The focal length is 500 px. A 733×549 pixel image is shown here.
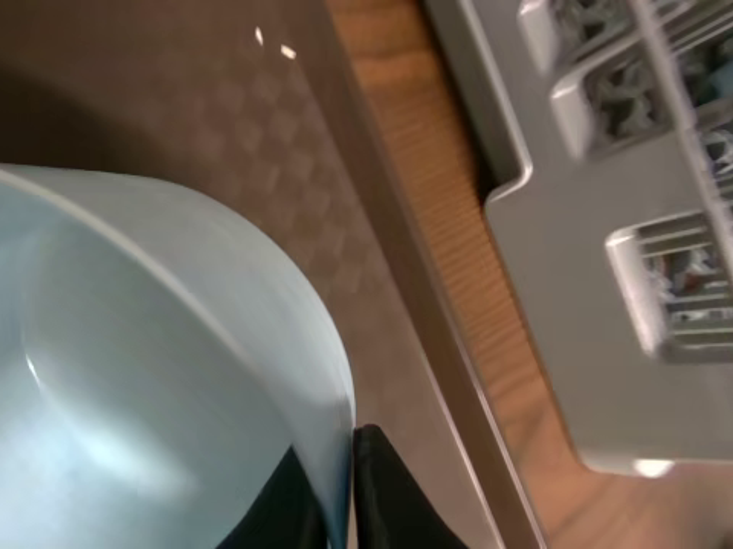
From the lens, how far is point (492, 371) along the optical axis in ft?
0.85

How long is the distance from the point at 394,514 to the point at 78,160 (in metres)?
0.16

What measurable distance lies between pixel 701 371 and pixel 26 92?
280 millimetres

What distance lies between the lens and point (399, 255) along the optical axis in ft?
0.77

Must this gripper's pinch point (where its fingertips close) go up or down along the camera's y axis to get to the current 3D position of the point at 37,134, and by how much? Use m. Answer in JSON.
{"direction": "up", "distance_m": 0.080}

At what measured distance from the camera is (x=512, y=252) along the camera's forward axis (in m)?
0.27

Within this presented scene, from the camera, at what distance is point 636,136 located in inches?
8.09

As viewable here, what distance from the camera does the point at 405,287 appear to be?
233 millimetres

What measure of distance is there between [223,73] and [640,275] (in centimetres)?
19.9

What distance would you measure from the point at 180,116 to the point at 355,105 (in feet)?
0.28

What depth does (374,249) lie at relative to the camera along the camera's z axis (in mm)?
227

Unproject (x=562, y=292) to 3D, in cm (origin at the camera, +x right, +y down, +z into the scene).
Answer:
(9.7, 0.9, 25.2)

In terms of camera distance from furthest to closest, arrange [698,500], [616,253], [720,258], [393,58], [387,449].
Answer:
[698,500], [393,58], [616,253], [720,258], [387,449]

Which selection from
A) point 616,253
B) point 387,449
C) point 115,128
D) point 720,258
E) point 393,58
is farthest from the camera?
point 393,58

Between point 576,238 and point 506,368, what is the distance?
7.6 cm

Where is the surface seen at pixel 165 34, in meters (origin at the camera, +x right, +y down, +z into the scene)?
(-0.078, -0.093, 0.186)

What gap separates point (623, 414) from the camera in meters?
0.25

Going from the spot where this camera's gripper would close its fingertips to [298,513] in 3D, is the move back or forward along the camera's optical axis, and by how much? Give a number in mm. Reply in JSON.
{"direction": "back", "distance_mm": 33}

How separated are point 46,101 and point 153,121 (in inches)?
1.37

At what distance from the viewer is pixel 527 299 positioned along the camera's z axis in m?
0.27

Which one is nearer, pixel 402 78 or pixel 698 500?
pixel 402 78

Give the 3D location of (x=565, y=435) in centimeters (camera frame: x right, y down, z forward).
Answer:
(11.0, 9.0, 28.2)

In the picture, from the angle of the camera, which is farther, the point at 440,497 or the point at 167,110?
the point at 440,497

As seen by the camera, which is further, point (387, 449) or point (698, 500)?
point (698, 500)

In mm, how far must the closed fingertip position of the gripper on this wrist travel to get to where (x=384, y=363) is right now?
127

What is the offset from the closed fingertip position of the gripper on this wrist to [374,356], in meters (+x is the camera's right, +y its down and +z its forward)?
(0.010, 0.002, 0.124)

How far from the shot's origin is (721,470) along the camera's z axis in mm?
368
